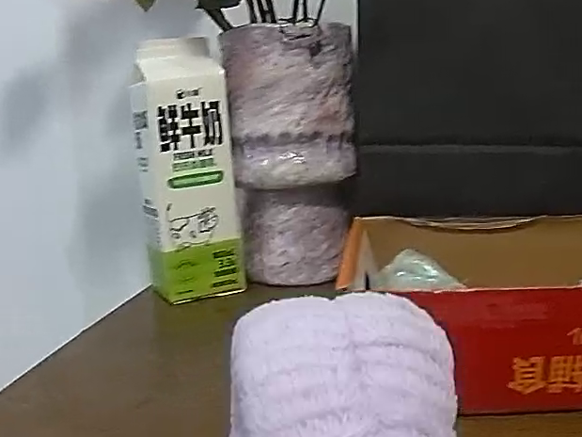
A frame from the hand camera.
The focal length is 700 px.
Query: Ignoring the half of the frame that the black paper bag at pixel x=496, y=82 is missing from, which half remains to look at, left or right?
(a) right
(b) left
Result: a
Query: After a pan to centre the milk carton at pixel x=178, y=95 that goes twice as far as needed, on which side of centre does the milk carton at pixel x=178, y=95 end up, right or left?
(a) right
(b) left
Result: a
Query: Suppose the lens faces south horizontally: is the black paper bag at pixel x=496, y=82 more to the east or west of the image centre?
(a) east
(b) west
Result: b
